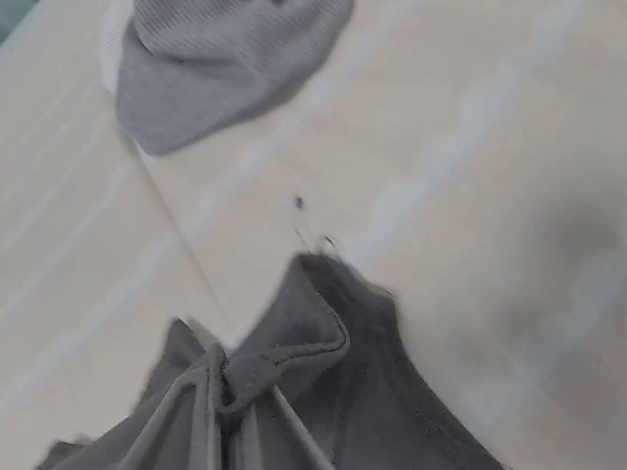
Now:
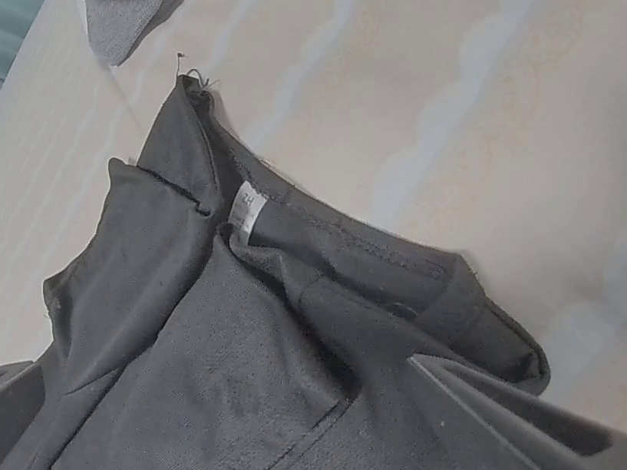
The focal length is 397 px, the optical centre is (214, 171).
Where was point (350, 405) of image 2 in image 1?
out of view
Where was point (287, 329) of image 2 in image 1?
out of view
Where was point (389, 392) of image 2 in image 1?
out of view
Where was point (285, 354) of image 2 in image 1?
out of view
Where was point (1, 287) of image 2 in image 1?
out of view
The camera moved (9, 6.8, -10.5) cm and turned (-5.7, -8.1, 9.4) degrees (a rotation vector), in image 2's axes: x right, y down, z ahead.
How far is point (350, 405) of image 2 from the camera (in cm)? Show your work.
Same point in image 1: out of view, so can't triangulate
Depth ≈ 11.0 cm
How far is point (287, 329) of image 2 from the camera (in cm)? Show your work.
Same point in image 1: out of view, so can't triangulate
Depth ≈ 13.2 cm
